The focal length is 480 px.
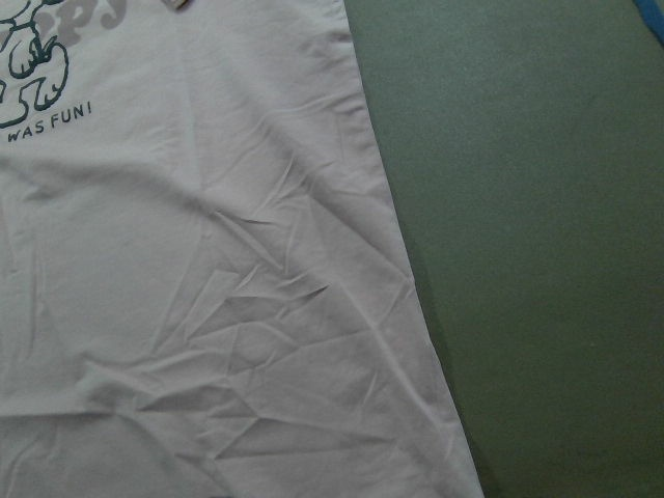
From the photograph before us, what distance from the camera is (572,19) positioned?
0.865ft

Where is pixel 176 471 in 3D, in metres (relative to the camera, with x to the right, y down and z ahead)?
(-0.082, 0.118, 0.253)

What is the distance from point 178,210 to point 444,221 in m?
0.159

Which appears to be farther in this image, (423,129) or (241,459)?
(423,129)

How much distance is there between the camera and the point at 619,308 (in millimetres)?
221

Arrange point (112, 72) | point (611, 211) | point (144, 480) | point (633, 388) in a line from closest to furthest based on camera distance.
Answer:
1. point (633, 388)
2. point (611, 211)
3. point (144, 480)
4. point (112, 72)

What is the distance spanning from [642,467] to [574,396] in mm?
37

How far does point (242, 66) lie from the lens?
31.0 centimetres

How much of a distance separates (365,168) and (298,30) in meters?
0.109

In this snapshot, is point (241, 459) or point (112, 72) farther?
point (112, 72)

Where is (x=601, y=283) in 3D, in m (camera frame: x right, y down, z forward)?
(0.126, 0.017, 0.226)

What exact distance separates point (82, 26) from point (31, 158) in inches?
4.25

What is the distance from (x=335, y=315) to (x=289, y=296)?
0.028m

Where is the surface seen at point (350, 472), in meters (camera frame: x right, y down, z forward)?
(0.008, 0.109, 0.231)

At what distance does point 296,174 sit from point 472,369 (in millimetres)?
143

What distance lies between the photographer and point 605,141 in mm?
242

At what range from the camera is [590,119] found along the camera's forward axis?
24.7 centimetres

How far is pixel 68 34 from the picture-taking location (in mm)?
359

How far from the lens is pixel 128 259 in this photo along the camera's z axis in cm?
29.4

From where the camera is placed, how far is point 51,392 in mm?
283

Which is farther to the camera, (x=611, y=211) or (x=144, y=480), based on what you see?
(x=144, y=480)

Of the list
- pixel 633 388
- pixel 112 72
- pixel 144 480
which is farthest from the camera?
pixel 112 72

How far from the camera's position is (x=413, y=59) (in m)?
0.281
